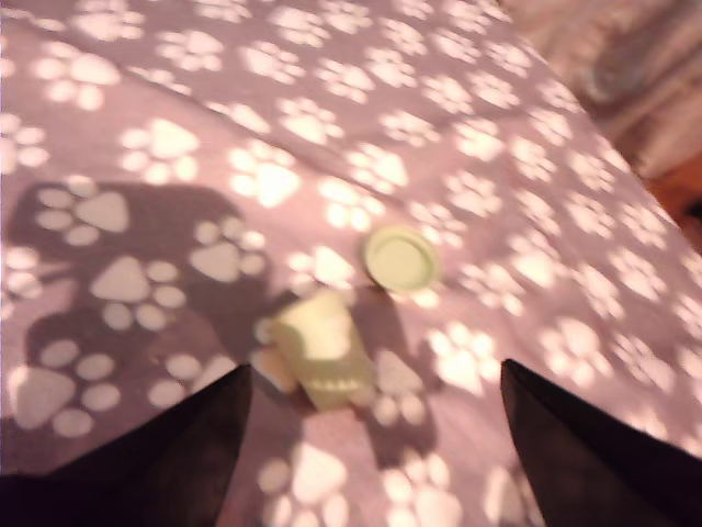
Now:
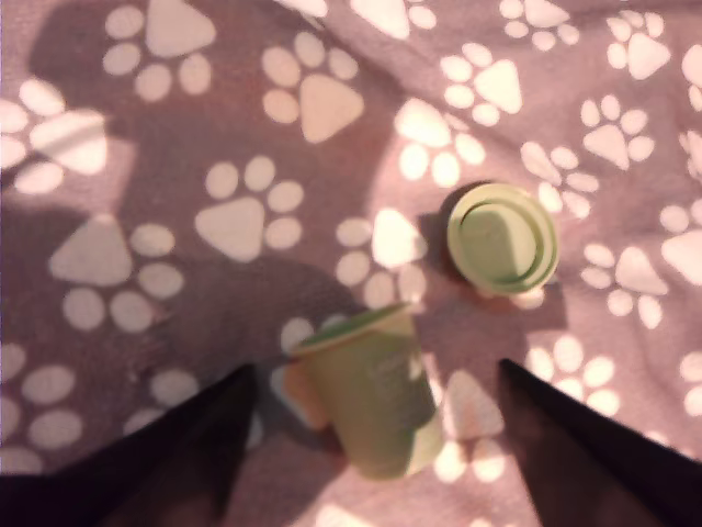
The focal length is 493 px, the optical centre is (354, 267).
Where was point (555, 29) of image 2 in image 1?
[424, 134]
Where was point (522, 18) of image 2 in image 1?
[401, 128]
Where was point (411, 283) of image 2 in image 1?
[344, 293]
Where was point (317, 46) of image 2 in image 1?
[266, 147]
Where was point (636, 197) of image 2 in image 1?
[493, 233]
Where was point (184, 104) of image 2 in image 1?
[179, 186]
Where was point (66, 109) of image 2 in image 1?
[99, 192]
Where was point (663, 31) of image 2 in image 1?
[498, 131]
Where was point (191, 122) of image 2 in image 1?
[184, 197]
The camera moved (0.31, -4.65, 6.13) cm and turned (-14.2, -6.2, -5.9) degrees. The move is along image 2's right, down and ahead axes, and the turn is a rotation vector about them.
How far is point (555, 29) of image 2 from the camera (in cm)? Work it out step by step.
Match in image 1: (424, 134)
Lens distortion: small
Without the rotation = (424, 134) rotated by (14.2, 6.2, 5.9) degrees = (512, -3)
Parallax in x = 512 - 555 = -43 px
Pixels from centre = 512 - 354 = 158 px
Depth = (focal length · move right - pixels from centre · move ahead) / parallax = (493 · 0.31 - 158 · 6.13) / (-43) = (152.83 - 968.54) / (-43) = -815.71 / (-43) = 19.0 cm
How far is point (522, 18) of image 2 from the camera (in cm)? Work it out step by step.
Match in image 1: (401, 128)
Lens distortion: small
Without the rotation = (401, 128) rotated by (14.2, 6.2, 5.9) degrees = (487, -12)
Parallax in x = 487 - 522 = -35 px
Pixels from centre = 487 - 354 = 133 px
Depth = (focal length · move right - pixels from centre · move ahead) / parallax = (493 · 0.31 - 133 · 6.13) / (-35) = (152.83 - 815.29) / (-35) = -662.46 / (-35) = 18.9 cm
